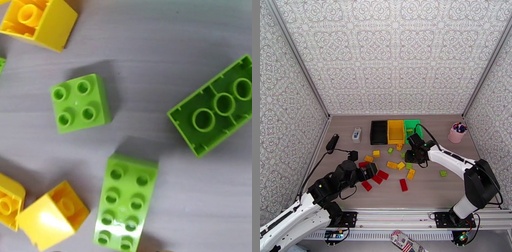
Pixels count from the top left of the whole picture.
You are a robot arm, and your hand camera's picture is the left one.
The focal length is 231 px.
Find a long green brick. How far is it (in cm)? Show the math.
Position in the image: (125, 201)
Opposite edges: (100, 198), (147, 209)
Apparent size = √((147 - 100)² + (209 - 198)²) = 48 px
Actual size ≈ 2.9 cm
Distance = focal length × actual size / apparent size = 231 × 2.9 / 48 = 14.0 cm
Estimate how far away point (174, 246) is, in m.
0.161
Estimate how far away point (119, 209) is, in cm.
13.4
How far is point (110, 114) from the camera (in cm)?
15.5
